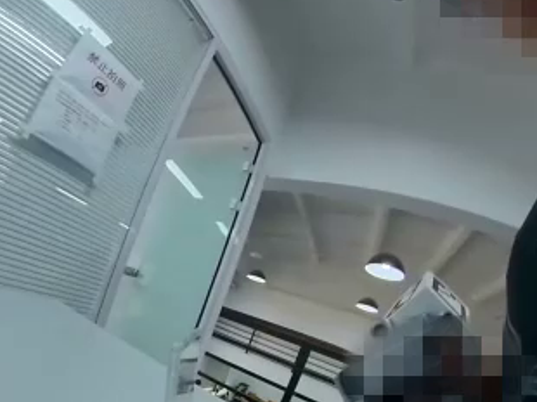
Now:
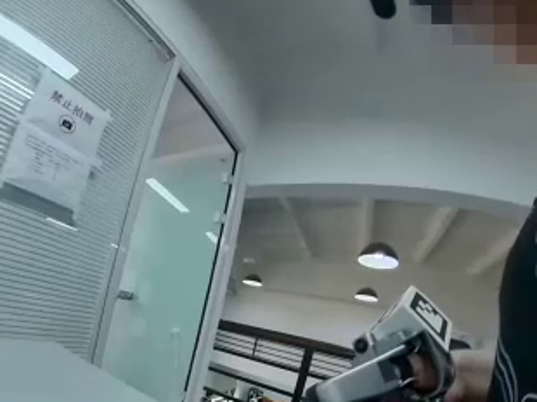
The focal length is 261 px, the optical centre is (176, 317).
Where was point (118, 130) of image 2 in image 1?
[149, 101]
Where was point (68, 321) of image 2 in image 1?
[75, 283]
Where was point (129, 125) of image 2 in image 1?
[159, 98]
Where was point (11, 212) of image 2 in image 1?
[31, 169]
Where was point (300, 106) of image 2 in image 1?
[328, 106]
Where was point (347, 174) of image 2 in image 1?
[366, 178]
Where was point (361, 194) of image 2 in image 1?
[375, 202]
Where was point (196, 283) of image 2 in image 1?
[204, 266]
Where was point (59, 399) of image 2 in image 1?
[66, 347]
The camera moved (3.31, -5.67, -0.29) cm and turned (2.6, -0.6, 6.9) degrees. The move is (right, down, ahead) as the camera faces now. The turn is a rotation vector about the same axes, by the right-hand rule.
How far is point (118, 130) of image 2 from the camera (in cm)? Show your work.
Same point in image 1: (149, 101)
Lens distortion: too large to triangulate
Depth ≈ 100.9 cm
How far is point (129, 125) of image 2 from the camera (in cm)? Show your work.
Same point in image 1: (159, 98)
Lens distortion: too large to triangulate
Depth ≈ 104.1 cm
